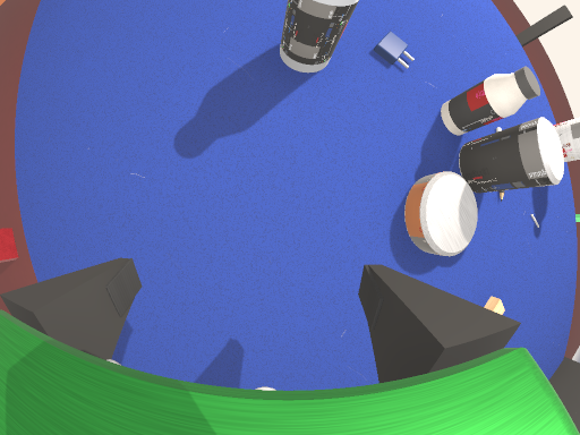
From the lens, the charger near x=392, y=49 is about 22.0 centimetres away.
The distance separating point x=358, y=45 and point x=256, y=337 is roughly 33.3 centimetres.
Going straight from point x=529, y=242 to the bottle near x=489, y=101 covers 27.5 centimetres.
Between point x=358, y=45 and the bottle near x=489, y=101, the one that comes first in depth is the bottle near x=489, y=101.
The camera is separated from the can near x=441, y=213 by 20.1 centimetres.
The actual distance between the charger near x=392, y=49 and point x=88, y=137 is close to 35.3 centimetres.
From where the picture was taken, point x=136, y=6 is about 19.4 centimetres away.
